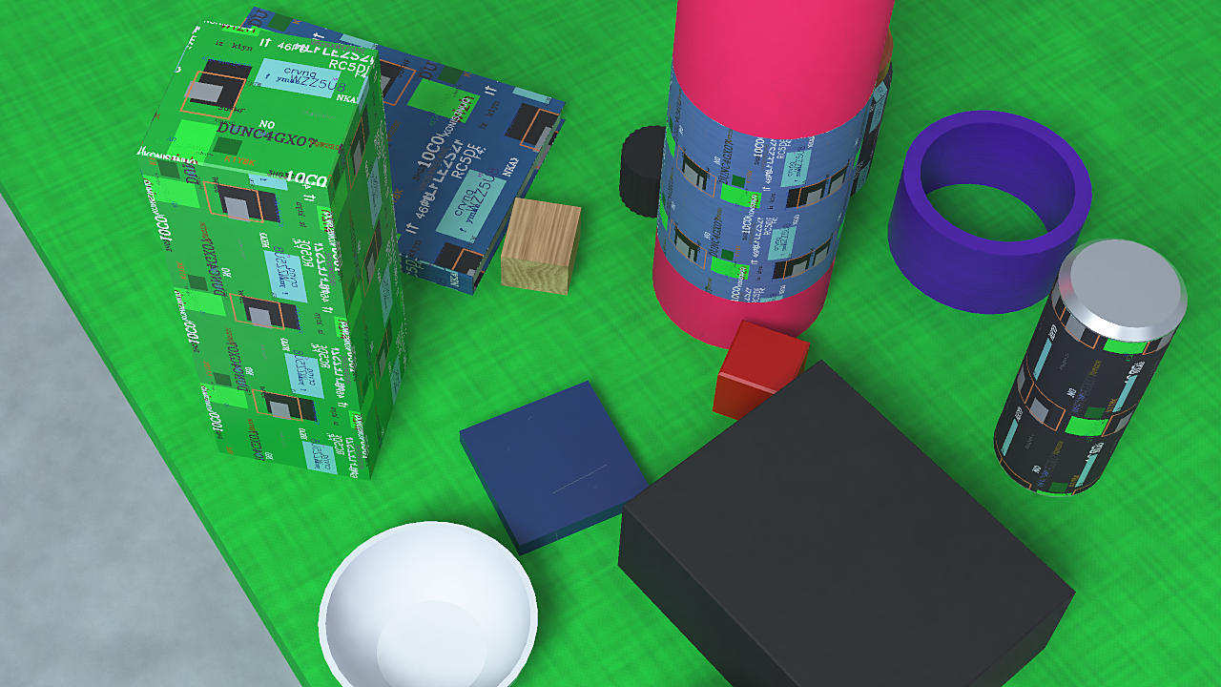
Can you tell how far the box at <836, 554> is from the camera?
29.2 in

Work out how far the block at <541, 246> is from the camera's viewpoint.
34.2 in

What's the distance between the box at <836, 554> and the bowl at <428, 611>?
7.0 in

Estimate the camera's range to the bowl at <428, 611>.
30.6 in

